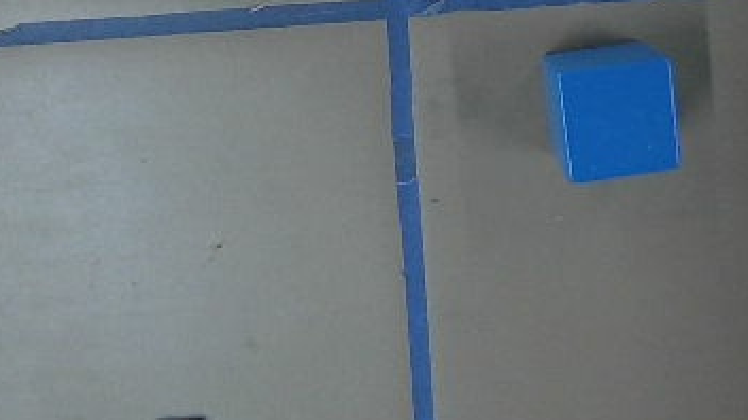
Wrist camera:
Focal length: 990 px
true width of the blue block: 5 centimeters
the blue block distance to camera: 41 centimeters
